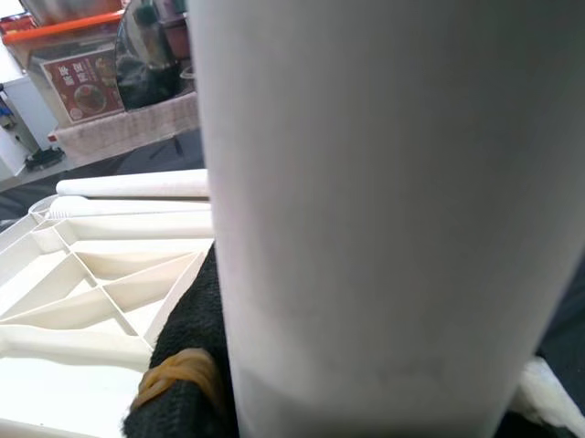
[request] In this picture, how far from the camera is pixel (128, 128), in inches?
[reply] Pixel (128, 128) sits about 47.9 inches away.
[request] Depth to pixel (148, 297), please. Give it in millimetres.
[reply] Depth: 338 millimetres.
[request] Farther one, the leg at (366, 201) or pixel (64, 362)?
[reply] Pixel (64, 362) lies farther out.
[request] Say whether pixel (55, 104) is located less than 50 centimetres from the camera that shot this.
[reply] No
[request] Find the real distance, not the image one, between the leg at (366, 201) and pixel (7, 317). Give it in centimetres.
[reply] About 41.0 centimetres, straight-line.
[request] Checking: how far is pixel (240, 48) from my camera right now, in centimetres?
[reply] That's 4.4 centimetres.
